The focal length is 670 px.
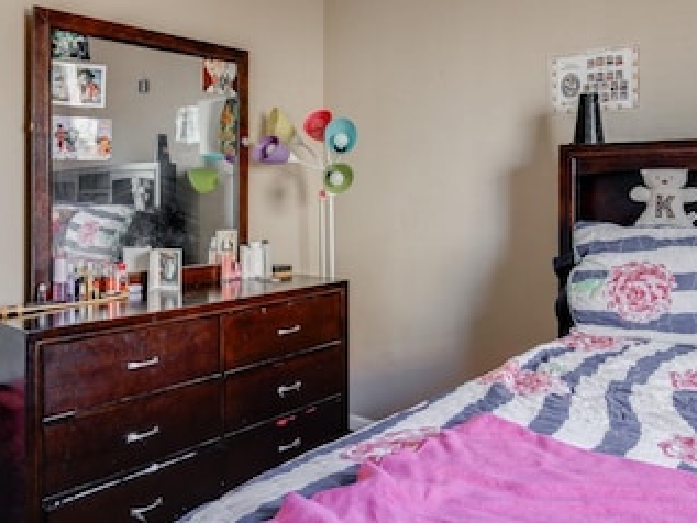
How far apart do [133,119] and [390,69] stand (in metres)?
1.36

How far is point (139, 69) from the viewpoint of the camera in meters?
2.48

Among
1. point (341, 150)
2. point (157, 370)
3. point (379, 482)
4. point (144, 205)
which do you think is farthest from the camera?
point (341, 150)

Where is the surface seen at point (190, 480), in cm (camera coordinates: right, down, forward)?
(-54, 73, 225)

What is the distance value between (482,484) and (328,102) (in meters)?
2.65

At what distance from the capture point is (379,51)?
3.28 m

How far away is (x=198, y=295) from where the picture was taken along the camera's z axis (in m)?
2.47

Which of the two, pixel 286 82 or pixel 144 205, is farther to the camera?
pixel 286 82

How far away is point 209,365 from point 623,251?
55.0 inches

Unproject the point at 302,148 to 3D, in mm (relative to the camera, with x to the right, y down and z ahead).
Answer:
(-238, -565, 3263)

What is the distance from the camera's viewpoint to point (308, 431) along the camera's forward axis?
276 centimetres

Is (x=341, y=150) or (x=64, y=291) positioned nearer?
(x=64, y=291)

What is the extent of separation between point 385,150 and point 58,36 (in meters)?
1.65

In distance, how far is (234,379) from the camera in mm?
2390

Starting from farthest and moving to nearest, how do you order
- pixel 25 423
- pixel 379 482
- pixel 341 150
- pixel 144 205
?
pixel 341 150, pixel 144 205, pixel 25 423, pixel 379 482

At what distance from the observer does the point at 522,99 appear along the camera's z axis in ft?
9.46

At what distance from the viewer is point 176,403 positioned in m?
2.18

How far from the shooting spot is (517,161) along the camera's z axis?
9.57ft

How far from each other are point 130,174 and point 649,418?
1863mm

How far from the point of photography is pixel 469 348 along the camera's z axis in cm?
310

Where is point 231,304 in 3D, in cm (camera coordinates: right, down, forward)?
(-42, 15, 236)

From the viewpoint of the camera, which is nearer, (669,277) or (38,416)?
(38,416)

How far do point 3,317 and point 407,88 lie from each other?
2083 millimetres
